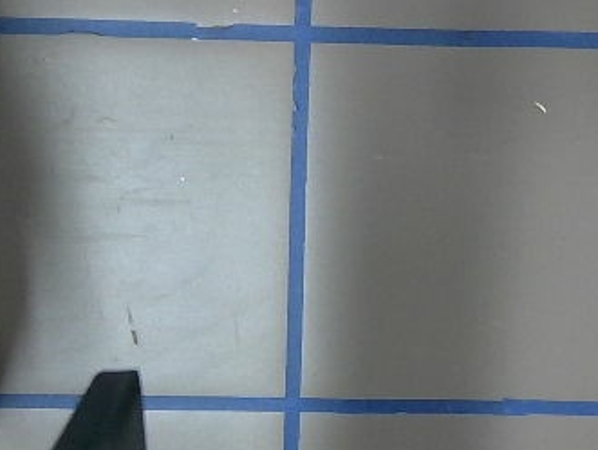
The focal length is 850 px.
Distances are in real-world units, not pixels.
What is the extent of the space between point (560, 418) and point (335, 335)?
159 millimetres

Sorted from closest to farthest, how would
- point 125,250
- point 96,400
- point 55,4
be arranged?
point 96,400 → point 55,4 → point 125,250

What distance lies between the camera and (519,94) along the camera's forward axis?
503mm

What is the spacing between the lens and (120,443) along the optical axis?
0.131 metres

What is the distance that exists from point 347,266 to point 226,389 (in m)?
0.112

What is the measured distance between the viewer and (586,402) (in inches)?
21.62

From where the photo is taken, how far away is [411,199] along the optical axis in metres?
0.519

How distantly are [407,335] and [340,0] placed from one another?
0.696 feet

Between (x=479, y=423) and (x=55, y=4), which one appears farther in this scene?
(x=479, y=423)

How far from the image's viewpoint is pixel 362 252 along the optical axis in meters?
0.527

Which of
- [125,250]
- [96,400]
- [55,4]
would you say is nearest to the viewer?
[96,400]

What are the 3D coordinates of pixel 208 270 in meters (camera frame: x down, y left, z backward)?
(0.028, 0.056, -0.532)

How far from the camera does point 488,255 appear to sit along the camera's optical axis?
52.7 centimetres

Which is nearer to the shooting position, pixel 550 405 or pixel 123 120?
pixel 123 120

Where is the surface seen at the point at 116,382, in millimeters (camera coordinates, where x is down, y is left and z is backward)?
(25, 29, -139)

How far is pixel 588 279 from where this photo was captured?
530 mm

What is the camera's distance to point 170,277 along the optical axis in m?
0.533

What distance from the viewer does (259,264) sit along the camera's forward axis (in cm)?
53.0

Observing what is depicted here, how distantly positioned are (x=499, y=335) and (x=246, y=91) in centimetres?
22.2

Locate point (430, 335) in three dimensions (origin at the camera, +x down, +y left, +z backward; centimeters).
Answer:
(7.0, -8.4, -53.9)

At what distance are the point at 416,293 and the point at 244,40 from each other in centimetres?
18.9

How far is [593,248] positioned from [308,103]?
0.200 meters

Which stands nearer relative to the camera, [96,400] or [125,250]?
[96,400]
